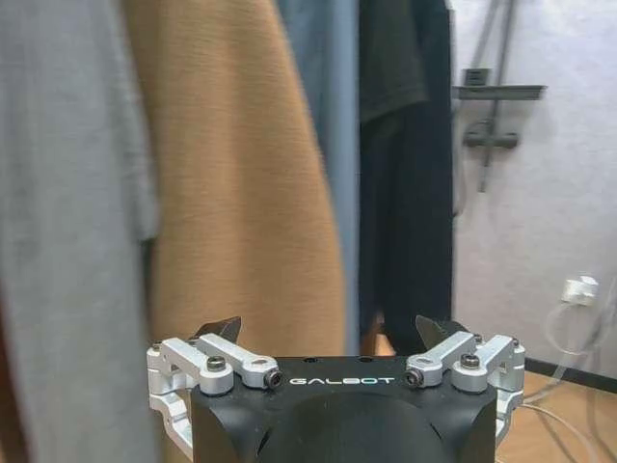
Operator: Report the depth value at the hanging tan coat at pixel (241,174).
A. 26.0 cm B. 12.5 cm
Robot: A
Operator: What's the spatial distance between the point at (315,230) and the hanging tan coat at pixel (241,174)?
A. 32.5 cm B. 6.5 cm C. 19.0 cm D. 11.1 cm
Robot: B
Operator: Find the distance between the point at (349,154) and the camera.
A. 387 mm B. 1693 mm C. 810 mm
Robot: A
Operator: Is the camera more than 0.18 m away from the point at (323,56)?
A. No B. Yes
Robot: B
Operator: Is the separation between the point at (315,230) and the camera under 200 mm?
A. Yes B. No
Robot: B
